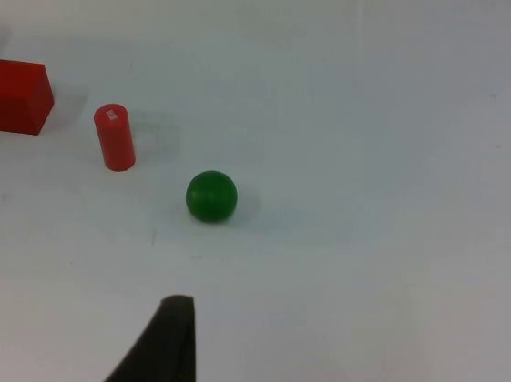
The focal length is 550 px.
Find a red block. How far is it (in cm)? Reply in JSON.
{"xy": [14, 95], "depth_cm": 50.4}
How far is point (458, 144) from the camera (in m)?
0.536
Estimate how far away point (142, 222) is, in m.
0.473
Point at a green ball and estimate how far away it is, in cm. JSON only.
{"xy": [212, 194], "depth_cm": 45.1}
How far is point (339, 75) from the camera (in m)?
0.603
